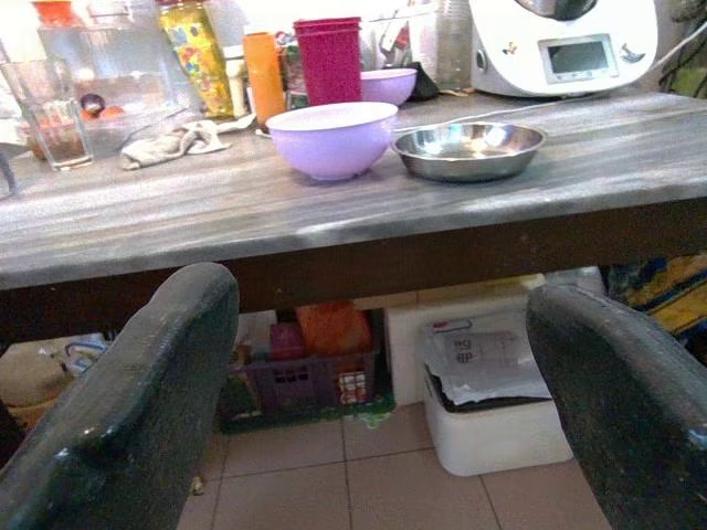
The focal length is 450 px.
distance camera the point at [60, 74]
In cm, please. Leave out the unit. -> 64.4
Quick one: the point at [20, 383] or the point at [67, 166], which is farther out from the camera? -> point at [20, 383]
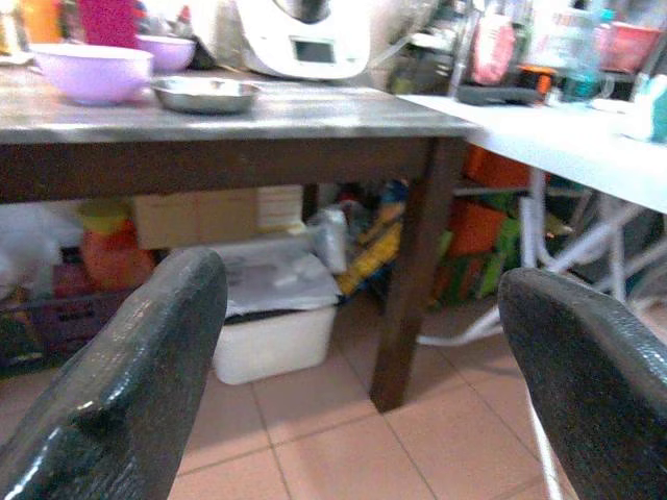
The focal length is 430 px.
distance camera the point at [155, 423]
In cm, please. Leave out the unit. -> 6.5
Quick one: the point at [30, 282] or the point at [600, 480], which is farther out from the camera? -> point at [30, 282]
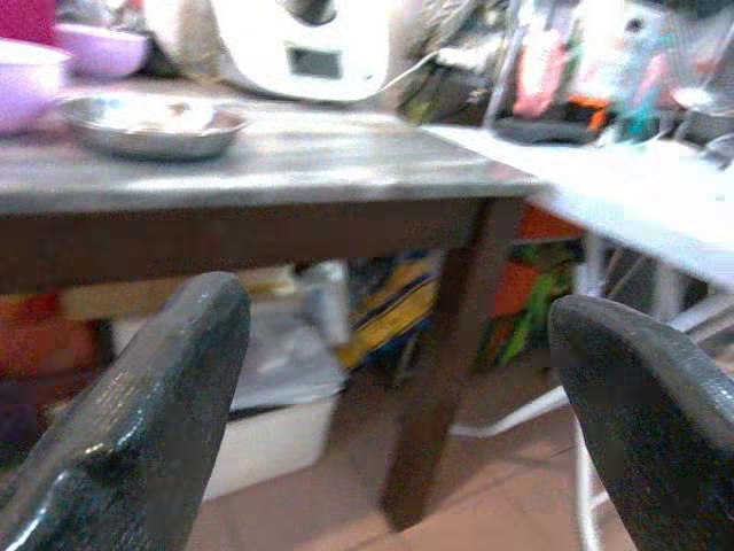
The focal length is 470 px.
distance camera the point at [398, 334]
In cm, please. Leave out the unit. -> 98.7
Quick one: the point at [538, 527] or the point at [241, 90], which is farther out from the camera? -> point at [538, 527]
